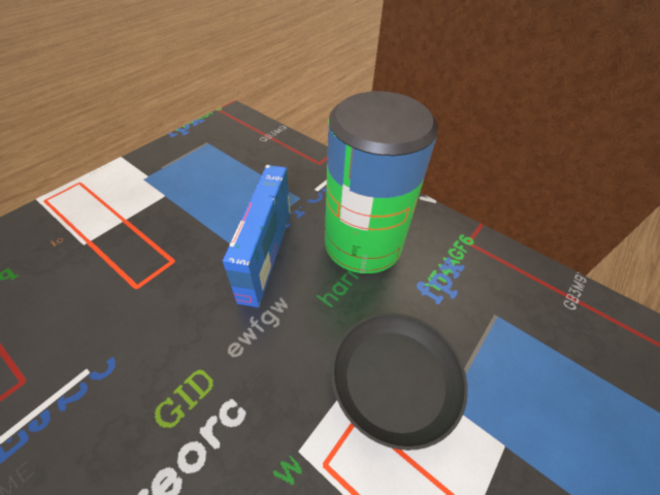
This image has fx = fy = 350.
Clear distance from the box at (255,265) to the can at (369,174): 3.7 centimetres
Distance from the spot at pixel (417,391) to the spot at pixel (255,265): 13.3 centimetres
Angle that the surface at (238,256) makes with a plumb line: 89°
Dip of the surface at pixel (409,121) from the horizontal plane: 0°
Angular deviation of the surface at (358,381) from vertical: 90°
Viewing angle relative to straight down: 39°
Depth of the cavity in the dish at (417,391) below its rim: 1.0 centimetres
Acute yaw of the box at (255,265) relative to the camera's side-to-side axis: 80°
